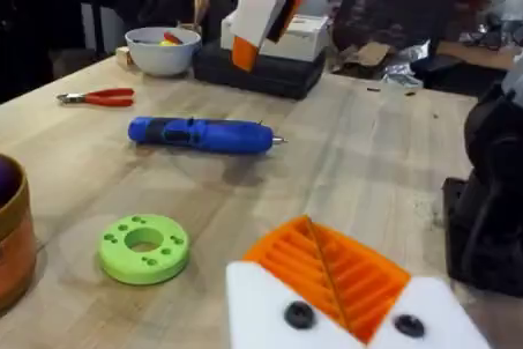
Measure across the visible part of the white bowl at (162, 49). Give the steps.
Real size ≈ 12.7 cm
Edge pixels: (128, 51), (193, 51)
Apparent size = 193 - 128 = 65 px
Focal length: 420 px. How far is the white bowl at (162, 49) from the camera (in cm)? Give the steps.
Distance from the camera = focal length * real size / apparent size = 420 * 12.7 / 65 = 82.1 cm
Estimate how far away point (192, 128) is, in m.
0.583
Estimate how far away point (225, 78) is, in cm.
82.2
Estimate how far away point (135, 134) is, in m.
0.598
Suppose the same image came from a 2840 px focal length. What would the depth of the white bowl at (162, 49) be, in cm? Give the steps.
Distance from the camera = focal length * real size / apparent size = 2840 * 12.7 / 65 = 554.9 cm
